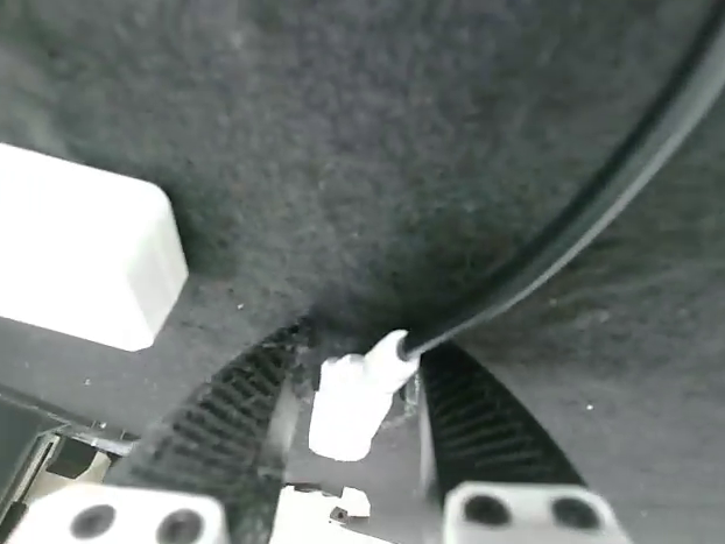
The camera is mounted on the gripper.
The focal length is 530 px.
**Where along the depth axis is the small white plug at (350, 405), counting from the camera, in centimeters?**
12.4 centimeters

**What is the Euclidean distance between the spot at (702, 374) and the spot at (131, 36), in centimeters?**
11.5 centimeters

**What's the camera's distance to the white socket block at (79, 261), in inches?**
3.5 inches

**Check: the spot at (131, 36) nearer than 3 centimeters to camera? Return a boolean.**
false

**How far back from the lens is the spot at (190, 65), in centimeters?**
6.9 centimeters

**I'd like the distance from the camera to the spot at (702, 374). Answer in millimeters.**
105 millimeters

